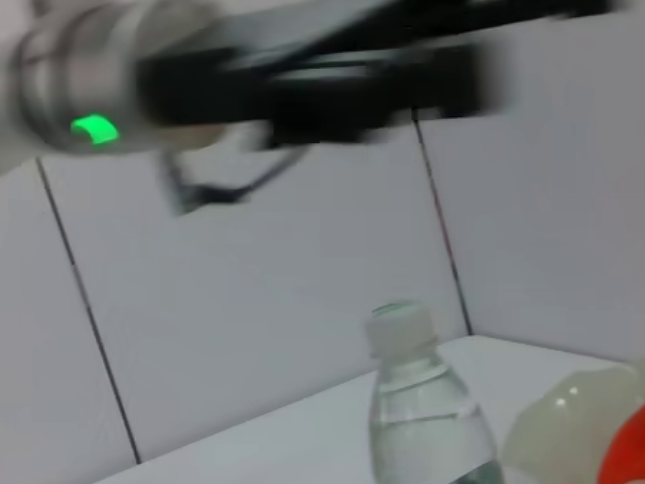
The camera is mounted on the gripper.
The depth of the point at <154, 179> exceeds that of the pale-green fruit plate at <569, 424> by 32 centimetres.
The actual distance between the pale-green fruit plate at <569, 424> and the point at <404, 191> is close to 46 centimetres.
Between the point at <469, 288> and the point at <516, 63>, the one more in the foreground is the point at <516, 63>.
In camera coordinates, the point at <404, 191> has a depth of 99 centimetres.
The depth of the point at <356, 337> is 97 centimetres.
